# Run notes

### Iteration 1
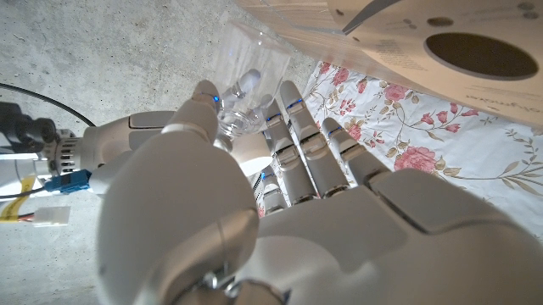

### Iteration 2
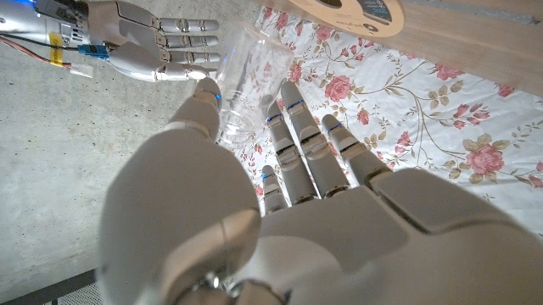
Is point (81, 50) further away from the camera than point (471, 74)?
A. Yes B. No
B.
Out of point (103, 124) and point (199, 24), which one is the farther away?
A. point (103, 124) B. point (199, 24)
A.
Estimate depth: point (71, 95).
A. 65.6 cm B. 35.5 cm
A.
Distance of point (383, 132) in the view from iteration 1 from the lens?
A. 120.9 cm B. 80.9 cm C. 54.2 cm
C.
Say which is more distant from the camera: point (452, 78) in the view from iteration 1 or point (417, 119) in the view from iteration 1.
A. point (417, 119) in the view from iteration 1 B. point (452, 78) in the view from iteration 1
A.
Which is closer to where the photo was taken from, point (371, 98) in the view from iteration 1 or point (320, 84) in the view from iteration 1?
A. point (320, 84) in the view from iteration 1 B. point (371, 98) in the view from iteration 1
B.
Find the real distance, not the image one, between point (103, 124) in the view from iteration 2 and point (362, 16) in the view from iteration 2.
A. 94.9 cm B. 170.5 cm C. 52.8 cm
A.
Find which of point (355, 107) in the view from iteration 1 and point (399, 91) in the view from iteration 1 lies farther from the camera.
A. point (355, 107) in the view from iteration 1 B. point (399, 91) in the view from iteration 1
A.
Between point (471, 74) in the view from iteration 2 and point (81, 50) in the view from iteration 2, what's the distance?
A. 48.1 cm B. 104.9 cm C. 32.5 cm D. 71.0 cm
D.
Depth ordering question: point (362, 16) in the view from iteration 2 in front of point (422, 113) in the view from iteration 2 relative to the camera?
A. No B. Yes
B.
